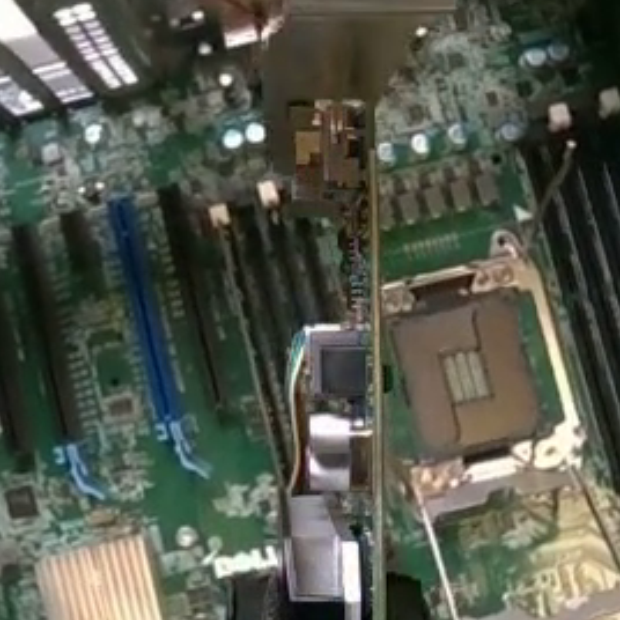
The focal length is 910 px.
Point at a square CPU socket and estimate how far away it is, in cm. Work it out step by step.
Pixel: (456, 345)
Endpoints: (455, 293), (479, 453)
Apparent size = sqrt((479 - 455)^2 + (453 - 293)^2) = 162 px
Physical size: about 6.2 cm
Distance from the camera = focal length * physical size / apparent size = 910 * 6.2 / 162 = 34.8 cm
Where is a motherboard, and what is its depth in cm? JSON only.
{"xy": [98, 283], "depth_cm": 36.9}
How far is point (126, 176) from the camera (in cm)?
37.3
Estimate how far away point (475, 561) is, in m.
0.349
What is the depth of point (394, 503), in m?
0.350
